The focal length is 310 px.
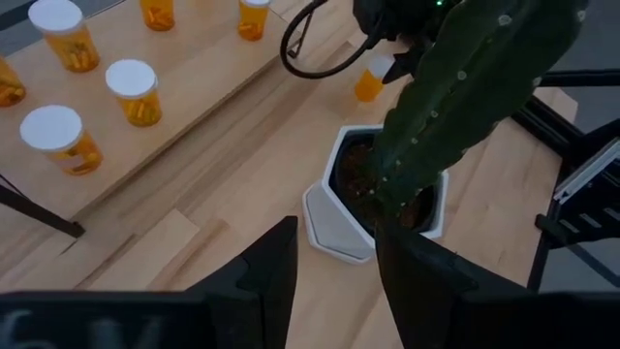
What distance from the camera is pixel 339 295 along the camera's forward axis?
396 mm

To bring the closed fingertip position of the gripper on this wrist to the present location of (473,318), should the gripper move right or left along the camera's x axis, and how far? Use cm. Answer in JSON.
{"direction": "right", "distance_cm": 1.8}

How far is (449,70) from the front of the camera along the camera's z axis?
0.186 metres

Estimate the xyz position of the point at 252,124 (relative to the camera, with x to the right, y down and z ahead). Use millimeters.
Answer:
(-87, -77, 456)

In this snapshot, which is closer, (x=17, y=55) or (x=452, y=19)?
(x=452, y=19)

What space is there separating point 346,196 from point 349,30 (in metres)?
0.417

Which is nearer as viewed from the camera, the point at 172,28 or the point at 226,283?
the point at 226,283

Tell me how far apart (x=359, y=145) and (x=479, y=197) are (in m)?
0.308

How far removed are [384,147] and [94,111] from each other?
12.85 inches

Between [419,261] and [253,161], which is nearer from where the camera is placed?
[419,261]

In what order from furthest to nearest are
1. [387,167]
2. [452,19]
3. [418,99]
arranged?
1. [387,167]
2. [418,99]
3. [452,19]

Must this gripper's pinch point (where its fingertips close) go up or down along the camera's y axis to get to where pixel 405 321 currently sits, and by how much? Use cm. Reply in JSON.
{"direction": "down", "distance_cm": 1.9}

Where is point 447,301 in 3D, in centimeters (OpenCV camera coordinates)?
(2.7, 2.5, 6.2)

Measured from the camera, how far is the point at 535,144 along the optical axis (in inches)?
24.43

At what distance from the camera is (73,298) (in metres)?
0.034

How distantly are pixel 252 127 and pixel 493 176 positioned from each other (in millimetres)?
426

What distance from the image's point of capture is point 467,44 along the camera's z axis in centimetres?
17.2

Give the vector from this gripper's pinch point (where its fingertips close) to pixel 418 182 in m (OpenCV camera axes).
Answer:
(0.080, -0.015, 0.154)

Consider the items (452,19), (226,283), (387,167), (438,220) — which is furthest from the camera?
(438,220)

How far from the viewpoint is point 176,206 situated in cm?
38.4

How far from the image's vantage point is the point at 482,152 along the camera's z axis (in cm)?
56.9

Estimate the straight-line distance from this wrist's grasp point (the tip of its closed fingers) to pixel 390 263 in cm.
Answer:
2.4

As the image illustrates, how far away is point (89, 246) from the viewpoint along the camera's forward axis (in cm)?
34.2

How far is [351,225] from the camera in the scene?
0.291m

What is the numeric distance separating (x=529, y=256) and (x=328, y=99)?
0.417 meters

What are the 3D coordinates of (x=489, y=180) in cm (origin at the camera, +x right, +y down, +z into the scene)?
(31.1, 0.6, 54.6)

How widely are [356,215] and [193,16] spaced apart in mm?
373
